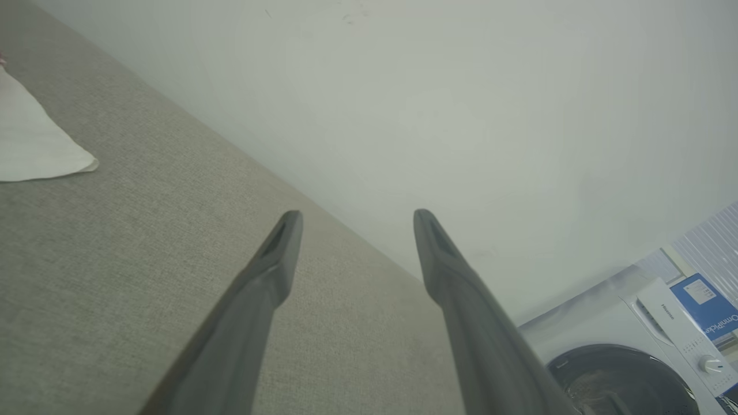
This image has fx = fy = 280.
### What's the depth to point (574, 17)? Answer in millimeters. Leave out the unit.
549

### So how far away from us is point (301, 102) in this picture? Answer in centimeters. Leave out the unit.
56.0

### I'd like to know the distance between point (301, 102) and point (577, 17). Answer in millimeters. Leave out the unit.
587

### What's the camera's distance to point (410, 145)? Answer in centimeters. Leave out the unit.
64.7

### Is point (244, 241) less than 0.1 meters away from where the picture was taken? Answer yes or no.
No

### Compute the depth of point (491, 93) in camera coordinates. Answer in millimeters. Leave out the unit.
611

